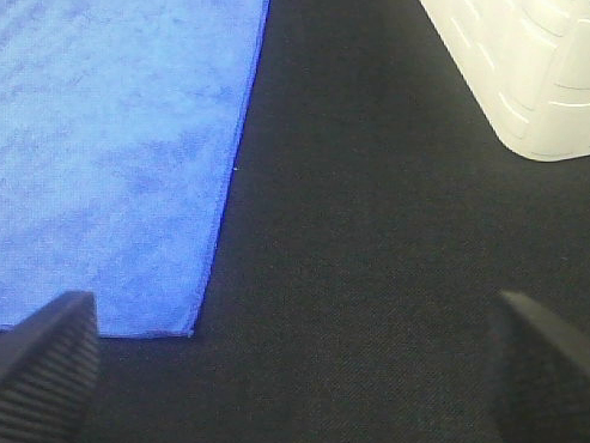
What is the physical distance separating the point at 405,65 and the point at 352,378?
263mm

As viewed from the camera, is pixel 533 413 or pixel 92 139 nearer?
pixel 533 413

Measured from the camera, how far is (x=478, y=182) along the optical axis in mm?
412

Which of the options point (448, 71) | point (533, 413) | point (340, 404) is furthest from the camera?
point (448, 71)

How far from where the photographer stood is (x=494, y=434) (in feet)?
1.052

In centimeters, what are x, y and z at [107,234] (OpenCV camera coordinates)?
(-12.3, 0.8, 39.4)

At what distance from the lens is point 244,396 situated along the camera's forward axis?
33.4 cm

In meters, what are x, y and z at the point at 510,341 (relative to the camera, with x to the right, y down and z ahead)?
(0.039, 0.021, 0.110)

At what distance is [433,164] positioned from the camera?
1.385 ft

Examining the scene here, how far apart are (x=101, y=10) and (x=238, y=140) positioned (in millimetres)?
201

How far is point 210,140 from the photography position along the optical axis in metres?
0.438

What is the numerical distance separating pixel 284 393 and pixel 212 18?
332mm

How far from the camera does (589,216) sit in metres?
0.395

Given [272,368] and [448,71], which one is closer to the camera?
[272,368]

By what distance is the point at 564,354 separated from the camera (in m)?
0.093

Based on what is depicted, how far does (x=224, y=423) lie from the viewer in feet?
1.070

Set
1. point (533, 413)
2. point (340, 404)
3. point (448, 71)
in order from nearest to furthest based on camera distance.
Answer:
point (533, 413)
point (340, 404)
point (448, 71)

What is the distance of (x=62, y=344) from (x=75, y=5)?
19.72 inches

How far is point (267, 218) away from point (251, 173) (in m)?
0.040

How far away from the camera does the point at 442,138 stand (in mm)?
436

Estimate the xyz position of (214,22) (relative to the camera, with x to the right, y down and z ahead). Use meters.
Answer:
(-0.070, -0.174, 0.513)

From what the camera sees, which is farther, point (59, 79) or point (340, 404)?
point (59, 79)

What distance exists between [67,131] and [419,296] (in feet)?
0.922
